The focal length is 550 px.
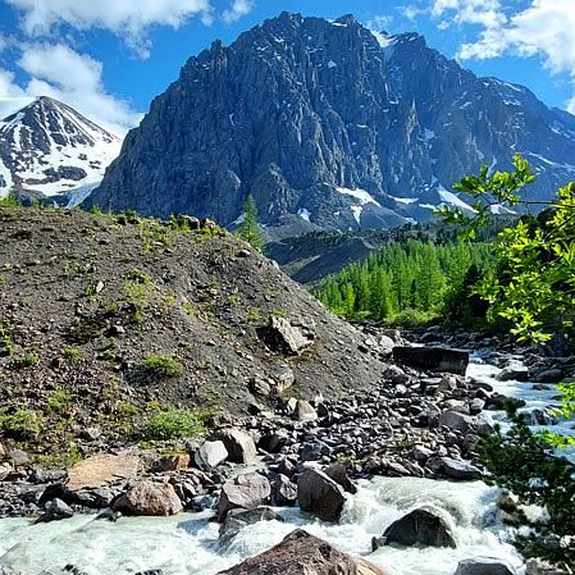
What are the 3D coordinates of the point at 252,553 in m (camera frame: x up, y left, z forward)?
(-6.58, 0.88, 13.30)

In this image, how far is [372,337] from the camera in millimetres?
45145

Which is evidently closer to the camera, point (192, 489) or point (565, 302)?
point (565, 302)

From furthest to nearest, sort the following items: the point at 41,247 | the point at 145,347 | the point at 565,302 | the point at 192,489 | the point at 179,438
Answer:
the point at 41,247, the point at 145,347, the point at 179,438, the point at 192,489, the point at 565,302

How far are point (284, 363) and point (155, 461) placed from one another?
1076 centimetres

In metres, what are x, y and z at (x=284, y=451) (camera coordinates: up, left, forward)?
(-6.35, 0.15, 21.08)

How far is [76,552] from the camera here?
43.0 ft

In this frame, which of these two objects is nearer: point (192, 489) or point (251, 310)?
point (192, 489)

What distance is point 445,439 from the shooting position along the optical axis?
22.2 m

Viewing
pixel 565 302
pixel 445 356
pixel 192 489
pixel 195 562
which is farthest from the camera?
pixel 445 356

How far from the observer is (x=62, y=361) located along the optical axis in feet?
76.5

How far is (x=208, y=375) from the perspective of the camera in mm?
25189

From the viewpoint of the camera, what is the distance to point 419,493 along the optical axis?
674 inches

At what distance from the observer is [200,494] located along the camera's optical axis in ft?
56.5

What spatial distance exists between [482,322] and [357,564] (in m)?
58.9

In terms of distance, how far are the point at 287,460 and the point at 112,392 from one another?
806 centimetres

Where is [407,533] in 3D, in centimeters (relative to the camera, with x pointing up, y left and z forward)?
(-619, -297, 1385)

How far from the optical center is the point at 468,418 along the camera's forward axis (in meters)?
24.4

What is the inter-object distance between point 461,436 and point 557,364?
2509 cm

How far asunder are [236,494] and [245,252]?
21.3 meters

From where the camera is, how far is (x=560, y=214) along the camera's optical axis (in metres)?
5.45

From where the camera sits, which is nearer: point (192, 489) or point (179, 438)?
point (192, 489)

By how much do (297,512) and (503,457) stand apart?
9.39 m
